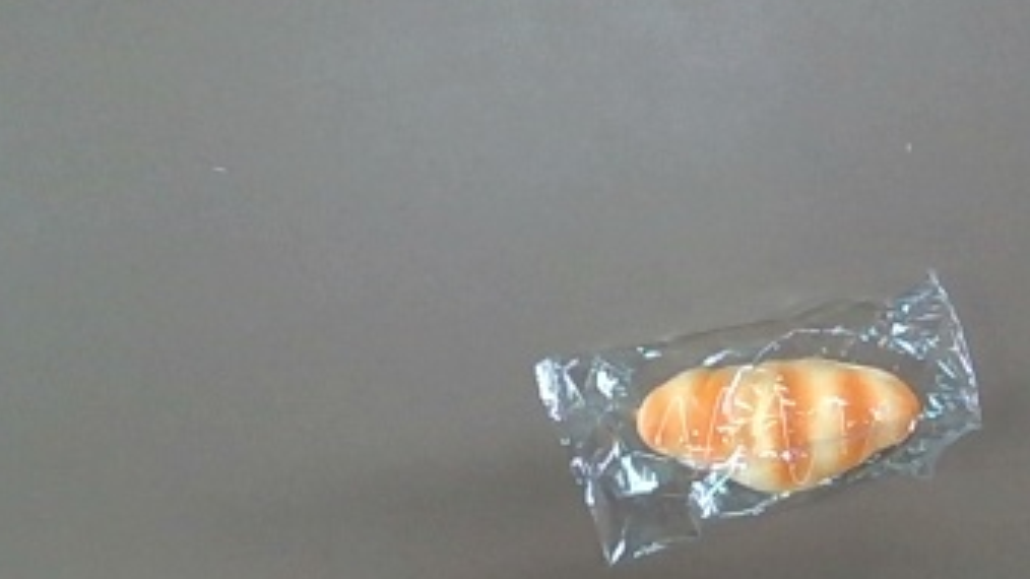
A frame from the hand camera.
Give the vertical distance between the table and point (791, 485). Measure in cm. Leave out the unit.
1.9
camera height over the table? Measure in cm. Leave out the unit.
57.4
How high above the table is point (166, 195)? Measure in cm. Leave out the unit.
0.0
